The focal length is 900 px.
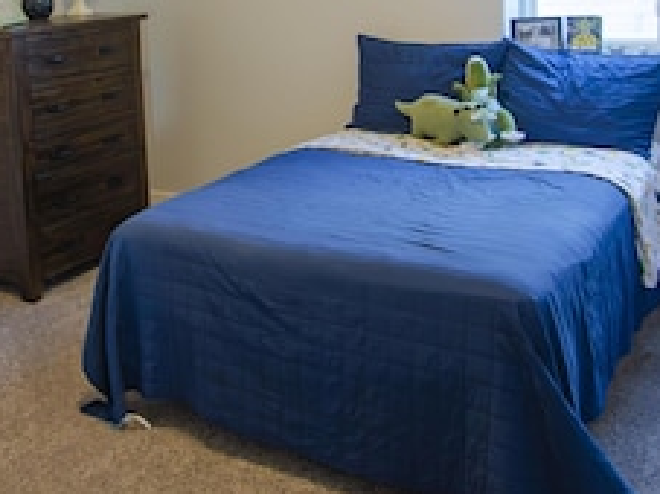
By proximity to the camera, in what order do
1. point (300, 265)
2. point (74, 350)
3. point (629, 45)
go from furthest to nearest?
point (629, 45) → point (74, 350) → point (300, 265)

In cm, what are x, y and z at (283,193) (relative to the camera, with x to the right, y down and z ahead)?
(-16, -17, 290)

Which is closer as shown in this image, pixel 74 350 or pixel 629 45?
pixel 74 350

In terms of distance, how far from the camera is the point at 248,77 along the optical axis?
14.6ft

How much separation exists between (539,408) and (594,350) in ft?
1.35

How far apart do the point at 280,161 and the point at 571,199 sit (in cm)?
100

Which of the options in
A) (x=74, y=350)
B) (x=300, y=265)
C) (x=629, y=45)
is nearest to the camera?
(x=300, y=265)

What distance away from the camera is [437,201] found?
9.31 ft

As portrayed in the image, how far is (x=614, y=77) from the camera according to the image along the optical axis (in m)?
3.50

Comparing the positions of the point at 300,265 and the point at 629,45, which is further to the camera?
the point at 629,45

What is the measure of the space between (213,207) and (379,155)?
90cm

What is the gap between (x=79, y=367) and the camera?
3150mm

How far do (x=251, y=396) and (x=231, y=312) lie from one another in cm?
24

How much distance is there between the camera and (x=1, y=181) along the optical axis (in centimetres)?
358

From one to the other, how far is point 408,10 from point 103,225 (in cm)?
166

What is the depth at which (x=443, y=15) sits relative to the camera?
156 inches

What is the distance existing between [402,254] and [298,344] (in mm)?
364

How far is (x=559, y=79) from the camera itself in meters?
3.56

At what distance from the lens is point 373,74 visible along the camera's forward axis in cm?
387

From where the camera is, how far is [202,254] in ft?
8.35

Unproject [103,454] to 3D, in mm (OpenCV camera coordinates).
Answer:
(-657, 588, 2630)

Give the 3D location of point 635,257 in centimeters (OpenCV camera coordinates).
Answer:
(89, 1, 303)
